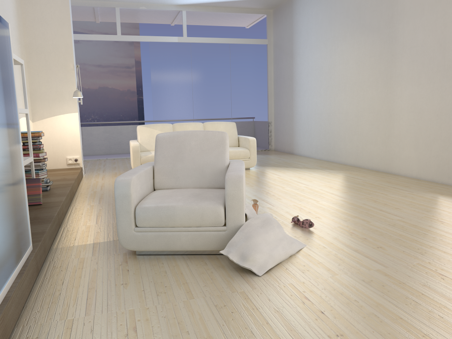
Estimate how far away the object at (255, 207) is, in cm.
379.2
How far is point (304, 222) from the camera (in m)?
3.38
